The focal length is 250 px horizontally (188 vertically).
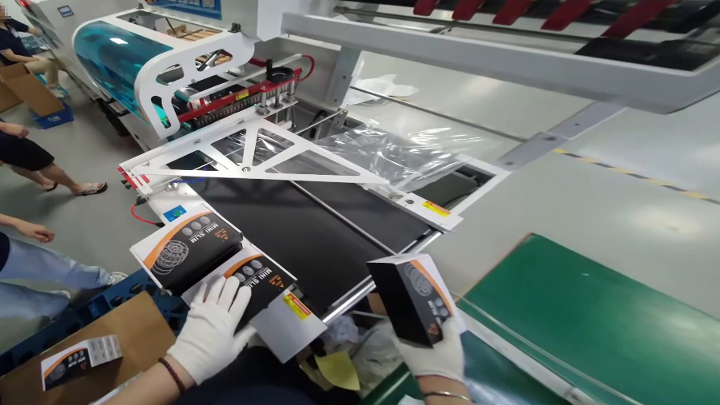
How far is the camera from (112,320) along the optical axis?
891 mm

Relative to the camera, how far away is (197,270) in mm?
382

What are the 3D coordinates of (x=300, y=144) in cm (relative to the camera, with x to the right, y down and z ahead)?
(-16.6, -25.2, 84.3)

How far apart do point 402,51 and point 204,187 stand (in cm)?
73.5

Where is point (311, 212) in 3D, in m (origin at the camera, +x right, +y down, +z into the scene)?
(-0.134, 0.045, 0.823)

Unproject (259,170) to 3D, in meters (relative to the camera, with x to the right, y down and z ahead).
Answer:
(-0.278, -0.126, 0.751)

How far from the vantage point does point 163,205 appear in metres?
0.668

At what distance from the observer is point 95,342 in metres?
0.738

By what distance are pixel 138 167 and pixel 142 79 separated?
0.374m

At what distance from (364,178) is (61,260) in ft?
4.373

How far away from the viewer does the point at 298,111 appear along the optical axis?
55.68 inches

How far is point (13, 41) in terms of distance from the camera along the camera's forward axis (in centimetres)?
95.0

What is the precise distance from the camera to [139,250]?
0.334m

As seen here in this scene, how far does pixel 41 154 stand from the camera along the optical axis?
0.807 meters

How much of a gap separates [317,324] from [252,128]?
30.68 inches

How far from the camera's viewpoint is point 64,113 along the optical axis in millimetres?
1442

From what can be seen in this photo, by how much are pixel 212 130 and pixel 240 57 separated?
34.1cm

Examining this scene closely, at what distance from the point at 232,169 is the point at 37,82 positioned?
277.2 cm
